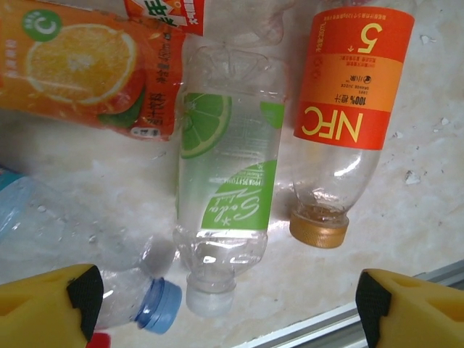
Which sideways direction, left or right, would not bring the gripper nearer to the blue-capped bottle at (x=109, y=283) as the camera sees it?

right

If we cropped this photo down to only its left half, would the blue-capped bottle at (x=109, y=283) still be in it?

yes

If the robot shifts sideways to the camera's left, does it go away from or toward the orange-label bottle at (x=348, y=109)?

away from

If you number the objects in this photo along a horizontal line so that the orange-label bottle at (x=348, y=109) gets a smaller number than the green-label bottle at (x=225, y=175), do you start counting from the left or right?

right

